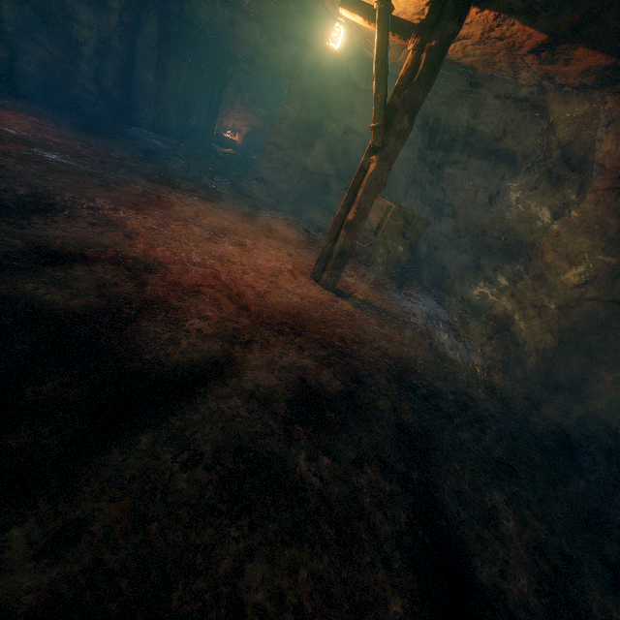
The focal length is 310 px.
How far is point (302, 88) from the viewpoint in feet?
39.3

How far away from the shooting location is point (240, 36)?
11.9 meters

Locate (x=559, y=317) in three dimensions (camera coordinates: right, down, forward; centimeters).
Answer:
(469, 14, 583)

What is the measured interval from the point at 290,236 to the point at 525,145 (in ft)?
22.1

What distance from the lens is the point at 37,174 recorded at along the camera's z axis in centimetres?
513

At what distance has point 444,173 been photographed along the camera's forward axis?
36.9 feet

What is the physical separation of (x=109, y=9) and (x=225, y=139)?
1013 centimetres

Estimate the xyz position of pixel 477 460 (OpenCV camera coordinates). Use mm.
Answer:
(1904, 1716, 3531)

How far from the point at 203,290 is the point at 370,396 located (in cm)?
261

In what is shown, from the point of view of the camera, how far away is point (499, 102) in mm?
8469

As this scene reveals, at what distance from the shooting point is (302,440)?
268cm

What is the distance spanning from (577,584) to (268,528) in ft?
9.11

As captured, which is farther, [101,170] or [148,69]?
[148,69]

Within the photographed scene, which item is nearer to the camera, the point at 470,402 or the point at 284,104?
the point at 470,402

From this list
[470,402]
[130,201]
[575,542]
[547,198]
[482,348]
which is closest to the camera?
[575,542]

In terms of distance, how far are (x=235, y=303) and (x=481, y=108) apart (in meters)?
9.59

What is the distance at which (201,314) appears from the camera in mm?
3799

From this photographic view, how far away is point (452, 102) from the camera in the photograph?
9.60 m

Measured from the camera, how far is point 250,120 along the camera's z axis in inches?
846

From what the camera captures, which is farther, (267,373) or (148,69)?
(148,69)

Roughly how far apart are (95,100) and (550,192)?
1522 cm

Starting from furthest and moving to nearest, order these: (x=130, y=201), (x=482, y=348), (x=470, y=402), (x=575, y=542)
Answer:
(x=482, y=348) > (x=130, y=201) > (x=470, y=402) > (x=575, y=542)

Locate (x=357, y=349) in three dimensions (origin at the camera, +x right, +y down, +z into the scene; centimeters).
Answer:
(70, 58, 455)
